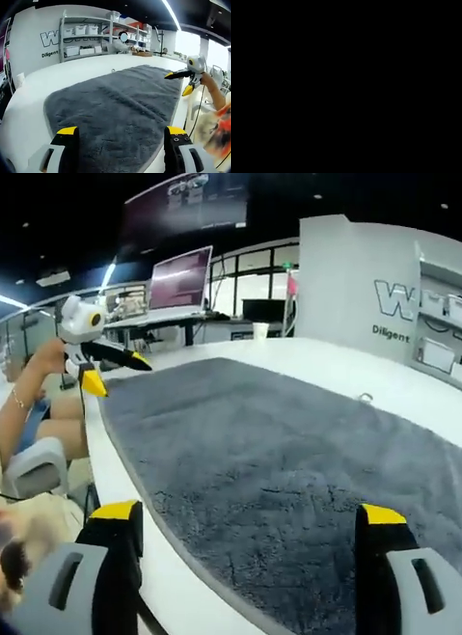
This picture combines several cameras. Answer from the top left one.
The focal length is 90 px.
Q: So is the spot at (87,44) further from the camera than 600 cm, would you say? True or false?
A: false
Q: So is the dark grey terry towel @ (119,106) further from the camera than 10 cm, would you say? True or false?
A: true
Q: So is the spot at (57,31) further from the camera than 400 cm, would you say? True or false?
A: false
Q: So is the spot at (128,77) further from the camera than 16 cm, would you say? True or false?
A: true
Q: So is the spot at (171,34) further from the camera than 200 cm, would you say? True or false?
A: true
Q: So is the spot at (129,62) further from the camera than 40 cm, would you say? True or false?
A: true
